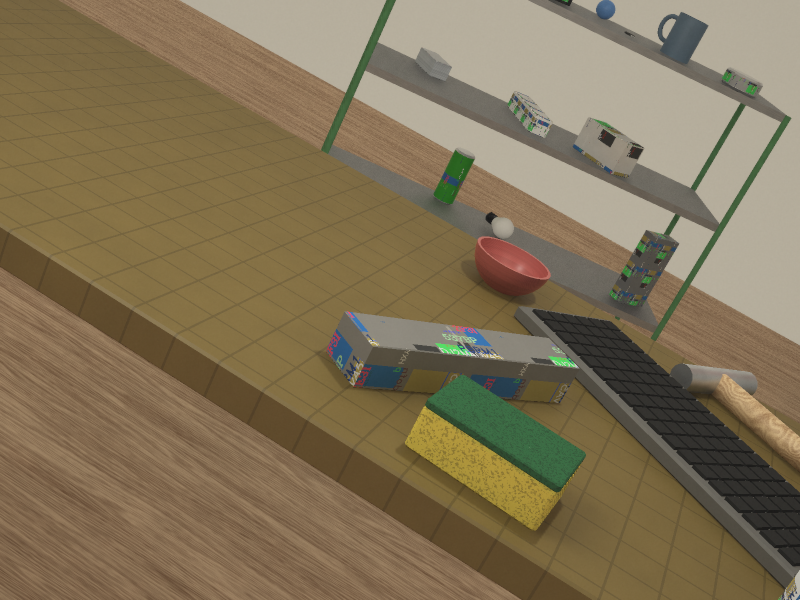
For the log: distance between the box at (x=447, y=357) and the hammer at (x=741, y=404)?
38.6 cm
Which of pixel (x=480, y=314) and the box at (x=447, y=357) is at the front, depth-wise?
the box at (x=447, y=357)
The bowl at (x=503, y=274) and the sponge at (x=495, y=450): which is further from the camera?
the bowl
